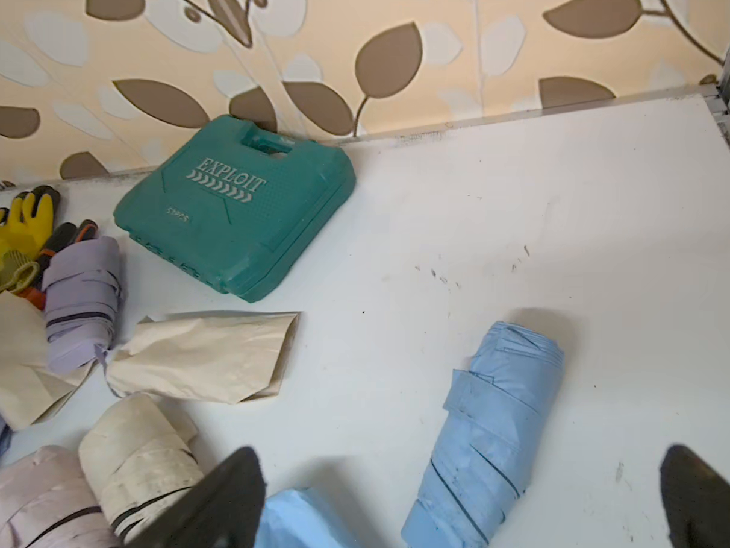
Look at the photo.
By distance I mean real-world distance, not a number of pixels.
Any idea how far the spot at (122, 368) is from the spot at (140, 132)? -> roughly 14.6 in
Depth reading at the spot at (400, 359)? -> Around 15.2 in.
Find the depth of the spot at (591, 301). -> 13.3 in from the camera.
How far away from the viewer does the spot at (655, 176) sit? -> Its depth is about 14.7 in.
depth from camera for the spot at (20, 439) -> I'd say 20.3 in.
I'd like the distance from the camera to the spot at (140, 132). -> Approximately 27.0 in.
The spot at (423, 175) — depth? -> 19.8 in, roughly.
